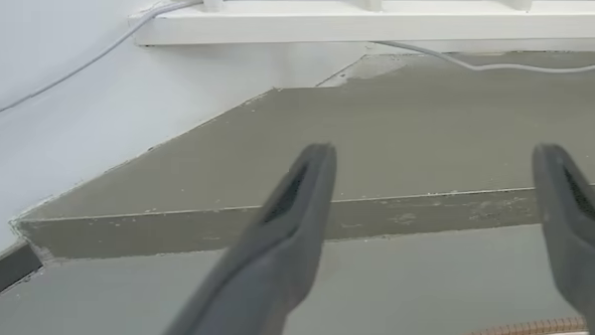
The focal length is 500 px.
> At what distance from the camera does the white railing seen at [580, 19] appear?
Approx. 57.3cm.
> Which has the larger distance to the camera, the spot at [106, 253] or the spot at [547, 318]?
The spot at [106, 253].
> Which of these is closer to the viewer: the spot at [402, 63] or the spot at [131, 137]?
The spot at [131, 137].
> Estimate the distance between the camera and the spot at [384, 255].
Approx. 65.0cm.
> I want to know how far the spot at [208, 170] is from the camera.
Approx. 69.7cm.
